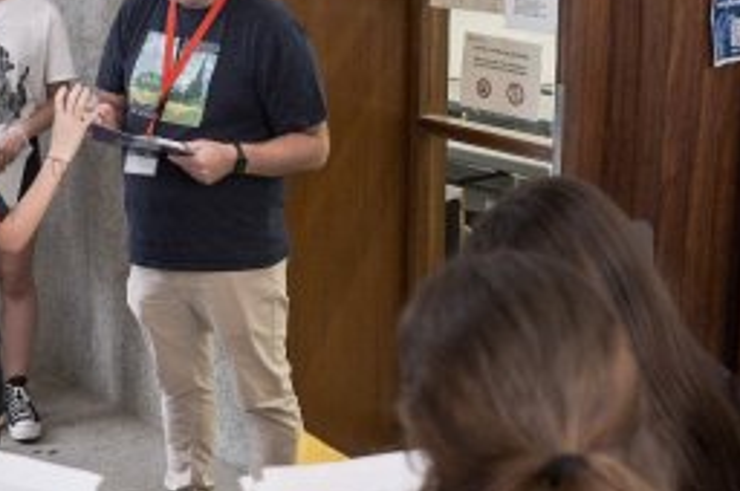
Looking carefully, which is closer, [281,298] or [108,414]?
[281,298]

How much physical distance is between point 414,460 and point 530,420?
251mm

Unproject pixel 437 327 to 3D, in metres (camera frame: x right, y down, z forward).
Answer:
(0.06, 0.07, 1.44)

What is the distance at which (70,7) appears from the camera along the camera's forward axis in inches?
202

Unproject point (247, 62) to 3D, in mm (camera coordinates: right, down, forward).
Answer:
(-308, -461, 3925)

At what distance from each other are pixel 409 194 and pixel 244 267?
2.67 feet

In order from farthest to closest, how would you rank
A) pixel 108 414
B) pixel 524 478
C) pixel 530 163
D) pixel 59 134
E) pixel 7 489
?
pixel 108 414 → pixel 530 163 → pixel 59 134 → pixel 7 489 → pixel 524 478

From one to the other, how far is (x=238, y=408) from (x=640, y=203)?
1747 mm

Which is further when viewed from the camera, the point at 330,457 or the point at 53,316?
the point at 53,316

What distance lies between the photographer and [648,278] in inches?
74.9

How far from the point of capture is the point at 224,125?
396cm

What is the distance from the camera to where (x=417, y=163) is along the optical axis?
465 centimetres

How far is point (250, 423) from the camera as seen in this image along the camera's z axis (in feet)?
14.0

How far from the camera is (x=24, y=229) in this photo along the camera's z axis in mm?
3483

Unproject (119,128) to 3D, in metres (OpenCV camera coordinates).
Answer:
(-0.67, -0.31, 4.14)

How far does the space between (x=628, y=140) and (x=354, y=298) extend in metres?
1.51

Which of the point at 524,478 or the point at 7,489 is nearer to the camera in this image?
the point at 524,478

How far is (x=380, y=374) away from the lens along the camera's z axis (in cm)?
482

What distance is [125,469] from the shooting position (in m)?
4.87

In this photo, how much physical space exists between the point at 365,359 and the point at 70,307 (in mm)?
1257

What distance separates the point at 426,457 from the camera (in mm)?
1457

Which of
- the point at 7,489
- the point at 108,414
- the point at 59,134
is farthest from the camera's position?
the point at 108,414

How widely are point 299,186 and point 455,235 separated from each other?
1.77 feet
